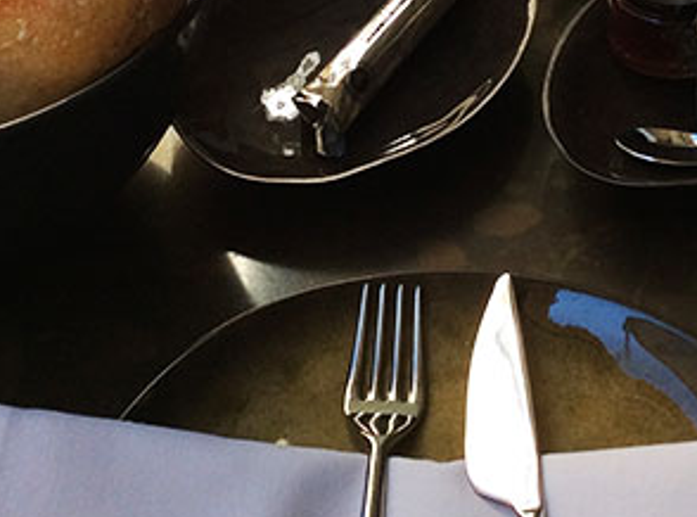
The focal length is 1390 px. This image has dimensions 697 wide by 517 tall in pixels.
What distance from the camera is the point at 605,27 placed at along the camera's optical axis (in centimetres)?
68

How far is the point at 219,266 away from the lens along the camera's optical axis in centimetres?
59

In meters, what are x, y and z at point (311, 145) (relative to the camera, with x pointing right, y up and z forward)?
(-0.02, 0.05, 0.63)

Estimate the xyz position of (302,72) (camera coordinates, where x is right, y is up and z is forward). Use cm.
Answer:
(-2, 9, 67)

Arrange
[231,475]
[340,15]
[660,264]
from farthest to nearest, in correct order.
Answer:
1. [340,15]
2. [660,264]
3. [231,475]

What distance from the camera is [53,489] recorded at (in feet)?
1.45

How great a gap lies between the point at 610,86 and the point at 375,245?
148 mm

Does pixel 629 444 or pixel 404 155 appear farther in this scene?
pixel 404 155

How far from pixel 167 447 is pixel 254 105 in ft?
0.79

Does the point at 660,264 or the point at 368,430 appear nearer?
the point at 368,430

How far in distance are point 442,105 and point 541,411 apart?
205 mm

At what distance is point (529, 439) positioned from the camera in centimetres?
46

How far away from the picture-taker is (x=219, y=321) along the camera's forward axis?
563mm

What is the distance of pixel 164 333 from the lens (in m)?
0.56

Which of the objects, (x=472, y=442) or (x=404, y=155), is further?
(x=404, y=155)

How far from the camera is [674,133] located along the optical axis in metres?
0.61

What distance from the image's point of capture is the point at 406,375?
1.63ft

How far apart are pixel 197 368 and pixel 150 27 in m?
0.14

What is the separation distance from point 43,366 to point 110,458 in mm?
113

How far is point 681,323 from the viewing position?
541mm

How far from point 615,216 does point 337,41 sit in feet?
0.58

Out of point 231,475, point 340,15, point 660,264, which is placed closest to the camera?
point 231,475

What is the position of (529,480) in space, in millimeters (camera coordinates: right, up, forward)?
(59, -72, 450)
